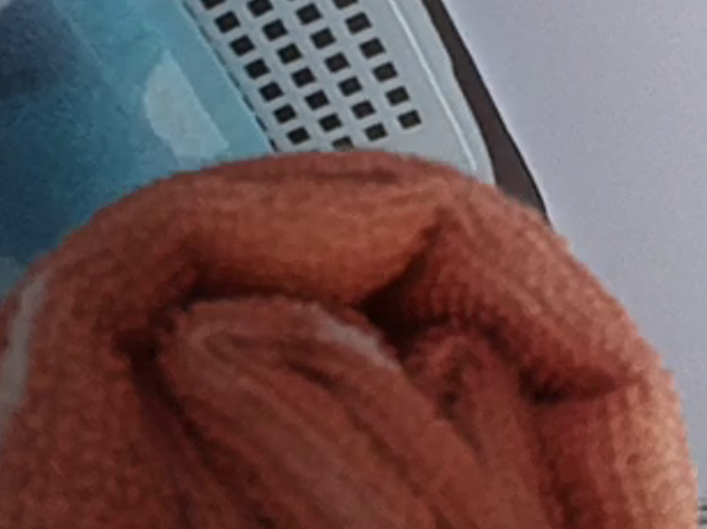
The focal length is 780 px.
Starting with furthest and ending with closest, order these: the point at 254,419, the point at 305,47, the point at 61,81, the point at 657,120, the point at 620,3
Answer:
the point at 657,120, the point at 620,3, the point at 305,47, the point at 61,81, the point at 254,419

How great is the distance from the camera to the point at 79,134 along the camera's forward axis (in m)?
0.201

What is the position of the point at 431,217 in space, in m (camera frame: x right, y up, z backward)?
(0.007, 0.004, -0.069)

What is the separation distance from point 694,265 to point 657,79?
0.219 metres

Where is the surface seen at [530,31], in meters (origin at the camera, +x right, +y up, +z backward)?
(0.141, 0.180, -0.576)

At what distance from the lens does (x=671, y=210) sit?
66.7 centimetres

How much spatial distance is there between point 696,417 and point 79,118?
880 mm

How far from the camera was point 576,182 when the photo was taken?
26.61 inches

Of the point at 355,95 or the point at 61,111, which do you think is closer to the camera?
the point at 61,111

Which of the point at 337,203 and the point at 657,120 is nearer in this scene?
the point at 337,203

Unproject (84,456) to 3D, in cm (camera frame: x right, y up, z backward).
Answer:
(-2.0, -1.5, -5.5)

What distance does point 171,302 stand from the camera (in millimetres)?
64

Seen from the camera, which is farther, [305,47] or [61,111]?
[305,47]

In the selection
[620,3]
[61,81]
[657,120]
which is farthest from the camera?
[657,120]

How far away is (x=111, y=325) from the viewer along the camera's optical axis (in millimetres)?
61

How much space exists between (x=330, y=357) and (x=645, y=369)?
3.0 cm

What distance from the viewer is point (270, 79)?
0.925ft

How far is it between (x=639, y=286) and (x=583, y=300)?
0.732m

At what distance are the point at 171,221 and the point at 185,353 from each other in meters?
0.011

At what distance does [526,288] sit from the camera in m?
0.069

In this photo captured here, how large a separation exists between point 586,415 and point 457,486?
15 mm

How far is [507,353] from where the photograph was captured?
70 mm

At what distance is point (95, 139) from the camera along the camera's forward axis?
0.671 feet
